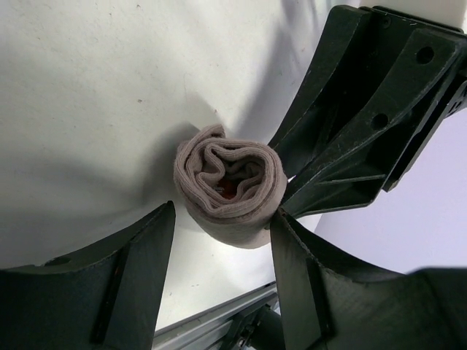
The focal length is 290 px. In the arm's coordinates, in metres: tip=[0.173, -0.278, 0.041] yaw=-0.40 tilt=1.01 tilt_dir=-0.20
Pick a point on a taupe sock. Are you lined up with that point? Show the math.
Taupe sock: at (230, 181)
Spot straight below the gripper: (174, 187)
Offset right in the picture ≈ 0.002 m
Offset up in the picture ≈ 0.020 m
Picture right, in the arm's axes = (cos(yaw), sin(yaw)) = (cos(-0.40), sin(-0.40)) = (0.921, -0.389)
Picture up, in the arm's axes = (-sin(yaw), cos(yaw)) = (0.389, 0.921)
Move = offset right · picture right + offset up · picture up = 0.002 · (0.921, -0.389) + 0.020 · (0.389, 0.921) = (0.010, 0.018) m
New position = tip + move = (0.173, -0.278) + (0.010, 0.018) = (0.183, -0.260) m
Distance to move = √(0.010² + 0.018²) = 0.021 m
Lined up (within 0.02 m)? 0.021 ≥ 0.02, so no
